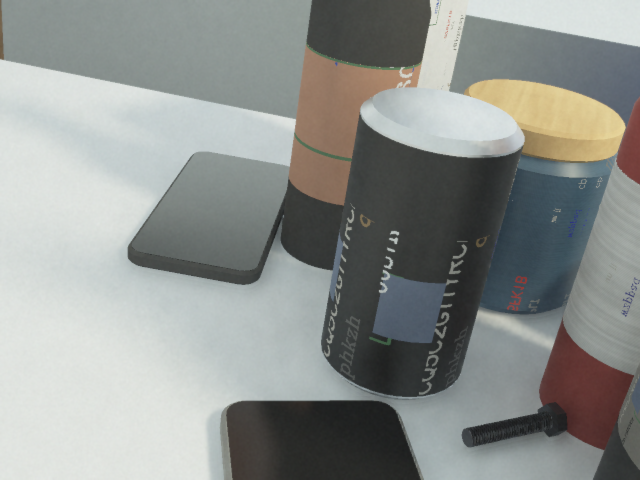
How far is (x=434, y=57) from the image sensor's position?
1.636 ft

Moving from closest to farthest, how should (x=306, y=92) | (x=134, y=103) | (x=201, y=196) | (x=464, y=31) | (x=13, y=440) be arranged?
(x=13, y=440) → (x=306, y=92) → (x=201, y=196) → (x=134, y=103) → (x=464, y=31)

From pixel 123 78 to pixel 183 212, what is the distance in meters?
2.62

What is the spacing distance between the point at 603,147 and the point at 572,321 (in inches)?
3.80

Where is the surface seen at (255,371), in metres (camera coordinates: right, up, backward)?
(-0.028, -0.058, -0.360)

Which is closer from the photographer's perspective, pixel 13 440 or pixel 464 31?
pixel 13 440

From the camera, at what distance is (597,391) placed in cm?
33.7

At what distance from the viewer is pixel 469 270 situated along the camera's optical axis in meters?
0.33

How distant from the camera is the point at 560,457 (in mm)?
338

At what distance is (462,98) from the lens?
343mm

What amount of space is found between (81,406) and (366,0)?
219 millimetres

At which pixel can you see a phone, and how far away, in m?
(215, 219), 0.461 m

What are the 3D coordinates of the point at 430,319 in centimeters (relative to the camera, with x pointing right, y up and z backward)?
(4.5, -3.2, -33.2)

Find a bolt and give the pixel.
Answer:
(519, 426)

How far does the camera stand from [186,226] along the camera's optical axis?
449mm

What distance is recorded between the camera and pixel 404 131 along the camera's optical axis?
0.30m

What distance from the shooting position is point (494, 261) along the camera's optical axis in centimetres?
41.4

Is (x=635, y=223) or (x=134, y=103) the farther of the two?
(x=134, y=103)

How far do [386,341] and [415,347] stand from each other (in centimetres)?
1.2
